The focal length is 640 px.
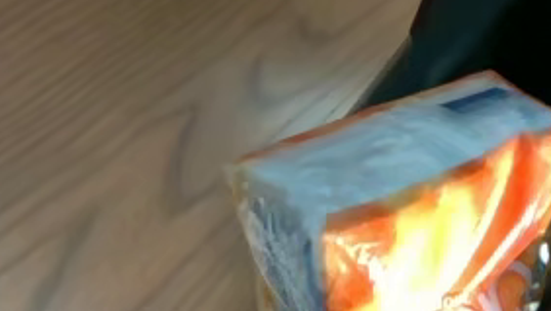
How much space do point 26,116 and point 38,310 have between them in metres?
0.087

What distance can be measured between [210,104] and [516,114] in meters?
0.308

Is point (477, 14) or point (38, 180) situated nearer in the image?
point (477, 14)

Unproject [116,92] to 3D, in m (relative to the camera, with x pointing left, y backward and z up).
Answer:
(0.079, -0.335, 0.032)

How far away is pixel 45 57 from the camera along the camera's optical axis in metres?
0.303

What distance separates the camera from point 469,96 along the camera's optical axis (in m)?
0.099

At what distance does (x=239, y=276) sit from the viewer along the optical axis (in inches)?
16.33

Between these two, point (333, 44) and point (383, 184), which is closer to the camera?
point (383, 184)

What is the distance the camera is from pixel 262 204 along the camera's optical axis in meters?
0.086

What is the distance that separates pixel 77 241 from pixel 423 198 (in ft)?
0.882

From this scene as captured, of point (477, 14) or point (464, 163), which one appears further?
point (477, 14)

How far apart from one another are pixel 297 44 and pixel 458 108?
0.374m

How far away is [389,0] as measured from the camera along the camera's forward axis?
583mm

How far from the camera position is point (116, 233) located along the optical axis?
337 millimetres

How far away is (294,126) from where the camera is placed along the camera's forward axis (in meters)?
0.463

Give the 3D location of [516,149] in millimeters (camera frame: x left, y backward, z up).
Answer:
(-34, -85, 1)

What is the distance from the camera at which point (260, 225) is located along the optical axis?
0.293 ft
